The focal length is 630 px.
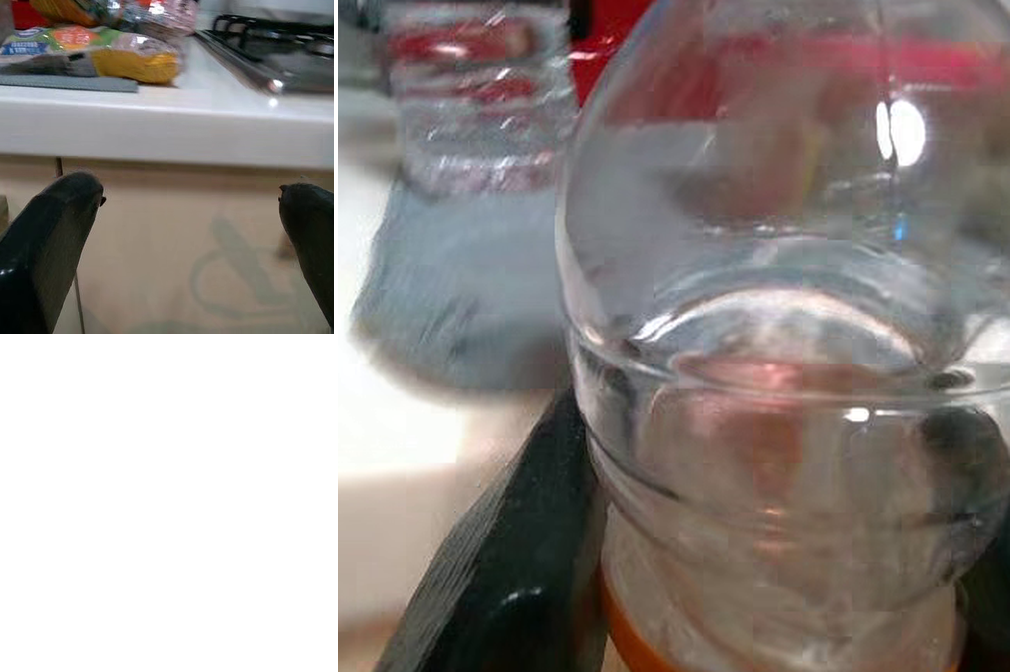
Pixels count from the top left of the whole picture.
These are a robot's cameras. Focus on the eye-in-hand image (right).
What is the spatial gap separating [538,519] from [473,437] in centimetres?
7.2

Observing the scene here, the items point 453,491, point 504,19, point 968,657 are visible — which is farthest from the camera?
point 504,19

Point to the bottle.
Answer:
[826, 355]

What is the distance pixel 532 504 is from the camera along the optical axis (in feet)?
0.220

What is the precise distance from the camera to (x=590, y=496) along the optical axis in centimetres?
7.0

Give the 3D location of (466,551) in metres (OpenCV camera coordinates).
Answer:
(-0.021, 0.022, 0.064)

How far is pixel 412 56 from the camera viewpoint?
0.705 feet

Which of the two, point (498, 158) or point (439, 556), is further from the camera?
point (498, 158)

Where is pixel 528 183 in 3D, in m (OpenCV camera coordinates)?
(-0.055, -0.058, 0.243)

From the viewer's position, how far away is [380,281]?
7.07 inches

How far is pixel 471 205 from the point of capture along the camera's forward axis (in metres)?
0.229

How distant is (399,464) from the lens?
0.125 m

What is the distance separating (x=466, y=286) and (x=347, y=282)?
42 mm

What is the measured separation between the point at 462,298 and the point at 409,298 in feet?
0.045

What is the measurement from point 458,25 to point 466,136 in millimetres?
36

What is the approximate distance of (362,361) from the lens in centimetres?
15.1

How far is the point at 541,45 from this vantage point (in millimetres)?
224

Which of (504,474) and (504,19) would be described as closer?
(504,474)
